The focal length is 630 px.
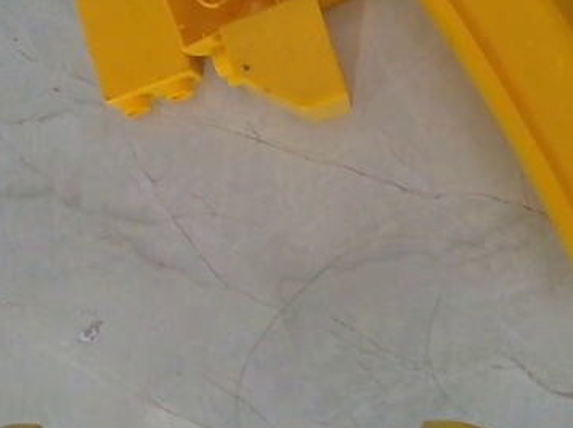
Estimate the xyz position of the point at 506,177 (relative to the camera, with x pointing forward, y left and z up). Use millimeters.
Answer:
(203, -67, 11)

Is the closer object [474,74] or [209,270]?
[474,74]

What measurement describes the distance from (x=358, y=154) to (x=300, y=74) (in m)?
0.041

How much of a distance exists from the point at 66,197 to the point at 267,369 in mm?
93

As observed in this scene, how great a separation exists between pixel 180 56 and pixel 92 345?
0.106m

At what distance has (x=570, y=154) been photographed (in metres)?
0.168

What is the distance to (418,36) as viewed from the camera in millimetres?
205

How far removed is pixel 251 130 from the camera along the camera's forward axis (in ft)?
0.696

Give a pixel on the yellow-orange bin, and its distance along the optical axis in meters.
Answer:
(517, 74), 0.169 meters

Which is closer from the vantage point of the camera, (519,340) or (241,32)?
(241,32)

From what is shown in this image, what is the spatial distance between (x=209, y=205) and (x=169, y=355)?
54 mm

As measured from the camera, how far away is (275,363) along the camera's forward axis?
0.212 m

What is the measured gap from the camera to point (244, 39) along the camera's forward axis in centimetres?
18.0

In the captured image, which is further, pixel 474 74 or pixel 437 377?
pixel 437 377

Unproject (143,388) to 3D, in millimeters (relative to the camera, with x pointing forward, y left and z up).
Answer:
(219, 51, -62)

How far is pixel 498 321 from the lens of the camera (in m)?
0.204

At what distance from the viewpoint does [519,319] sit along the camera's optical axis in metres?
0.203

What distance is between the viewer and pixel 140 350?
0.218 m
